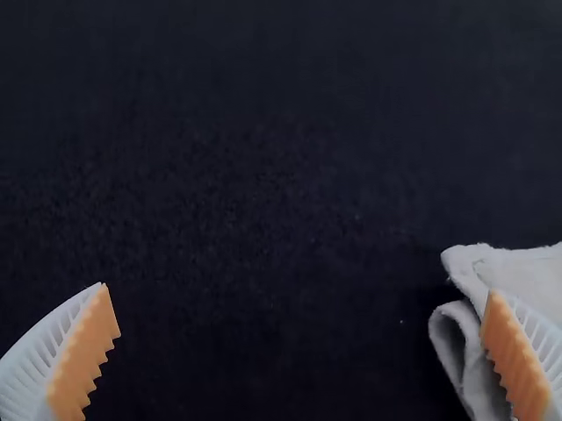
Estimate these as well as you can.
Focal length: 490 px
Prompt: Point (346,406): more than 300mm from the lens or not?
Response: nope

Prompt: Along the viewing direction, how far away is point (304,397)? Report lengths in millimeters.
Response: 180mm

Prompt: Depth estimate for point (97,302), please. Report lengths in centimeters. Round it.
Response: 9cm

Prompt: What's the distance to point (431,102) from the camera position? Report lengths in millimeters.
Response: 293mm

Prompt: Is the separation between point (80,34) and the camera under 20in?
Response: yep

